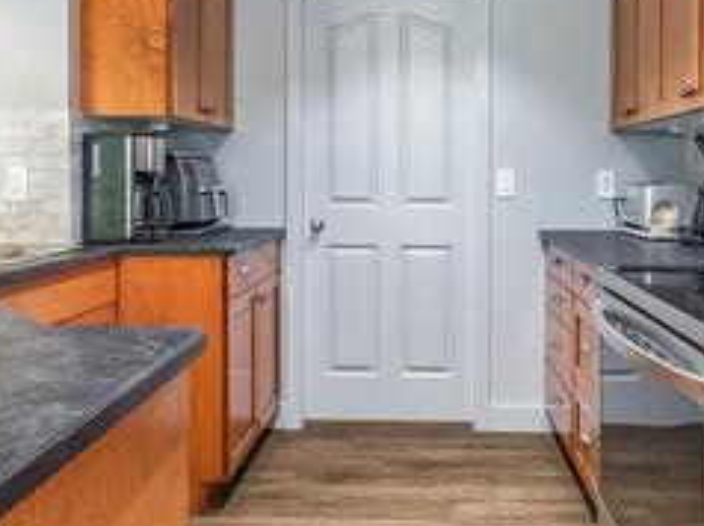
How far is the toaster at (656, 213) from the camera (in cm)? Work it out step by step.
Endpoints: (615, 203), (696, 203)
Physical size ~ 31.6 cm
Size in the image = 696 - 615 = 81 px
Focal length ~ 760 px
Distance from the camera = focal length * physical size / size in the image = 760 * 31.6 / 81 = 296.5 cm
